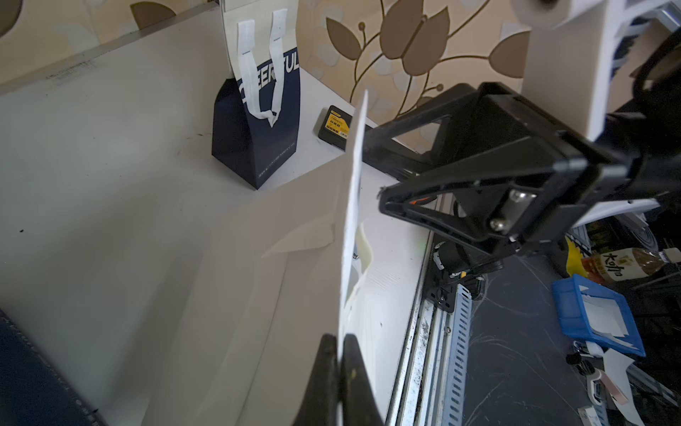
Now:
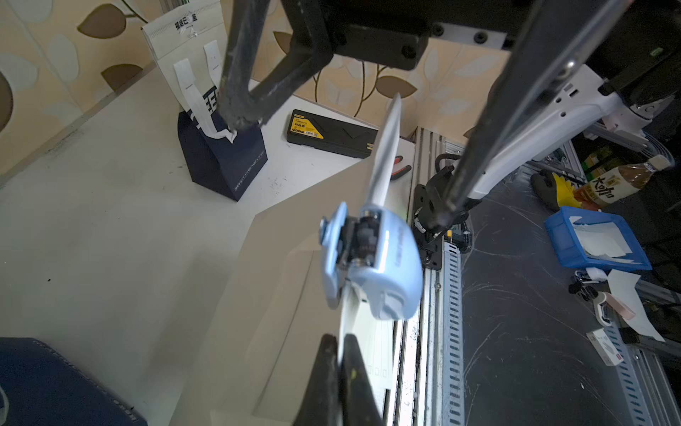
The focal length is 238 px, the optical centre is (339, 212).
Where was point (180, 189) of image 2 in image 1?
[195, 160]
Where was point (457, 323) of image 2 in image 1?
[460, 374]
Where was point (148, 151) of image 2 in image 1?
[167, 107]
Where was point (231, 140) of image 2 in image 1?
[271, 123]
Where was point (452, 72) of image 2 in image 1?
hidden
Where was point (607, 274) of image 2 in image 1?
[603, 351]
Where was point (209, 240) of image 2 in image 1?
[219, 226]
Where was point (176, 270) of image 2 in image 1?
[176, 252]
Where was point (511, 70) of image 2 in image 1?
moved
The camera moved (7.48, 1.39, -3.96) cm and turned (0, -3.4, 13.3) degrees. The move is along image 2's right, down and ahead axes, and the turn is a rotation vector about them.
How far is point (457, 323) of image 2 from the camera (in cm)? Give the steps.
Match in image 1: (460, 374)
Lens distortion: small, but non-square pixels can throw off triangulation
Depth by eye ≈ 44.3 cm
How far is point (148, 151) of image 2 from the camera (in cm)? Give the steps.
Match in image 1: (167, 107)
Lens distortion: small, but non-square pixels can throw off triangulation
Depth by eye ≈ 48.1 cm
